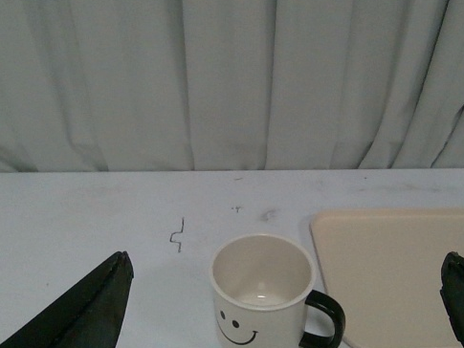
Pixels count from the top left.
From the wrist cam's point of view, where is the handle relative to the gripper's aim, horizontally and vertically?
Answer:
55 millimetres to the right; 237 millimetres down.
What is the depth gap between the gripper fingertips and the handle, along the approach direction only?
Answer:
147 millimetres.
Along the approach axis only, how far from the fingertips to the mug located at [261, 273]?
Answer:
219 millimetres.
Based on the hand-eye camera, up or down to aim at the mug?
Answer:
Down.
